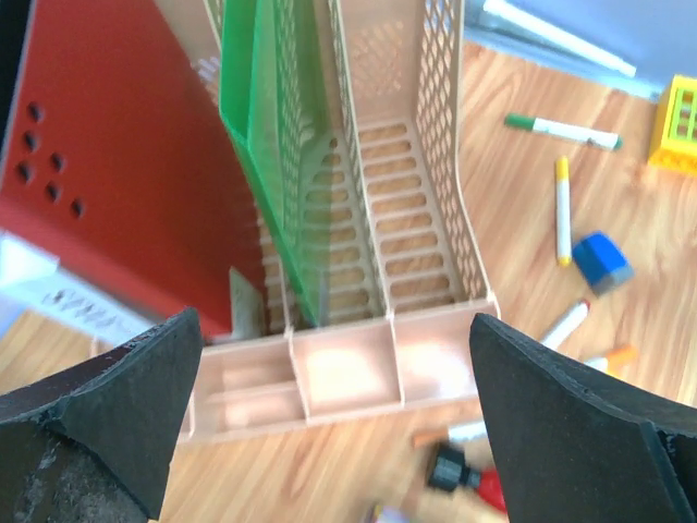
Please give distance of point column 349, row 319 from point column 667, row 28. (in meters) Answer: 0.495m
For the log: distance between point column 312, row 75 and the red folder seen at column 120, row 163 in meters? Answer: 0.239m
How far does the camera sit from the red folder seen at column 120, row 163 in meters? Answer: 0.247m
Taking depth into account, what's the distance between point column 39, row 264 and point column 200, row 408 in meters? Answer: 0.191m
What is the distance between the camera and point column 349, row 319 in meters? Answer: 0.453m
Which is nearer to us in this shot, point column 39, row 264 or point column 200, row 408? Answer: Point column 39, row 264
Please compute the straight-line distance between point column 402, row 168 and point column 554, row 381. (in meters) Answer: 0.443m
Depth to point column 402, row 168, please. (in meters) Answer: 0.518m
